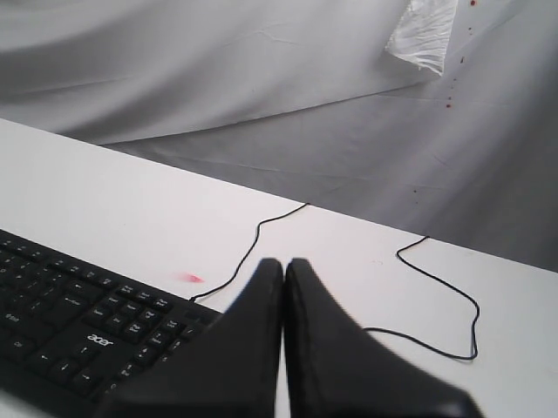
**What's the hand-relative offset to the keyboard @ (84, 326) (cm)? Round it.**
16 left, 16 down, 20 forward

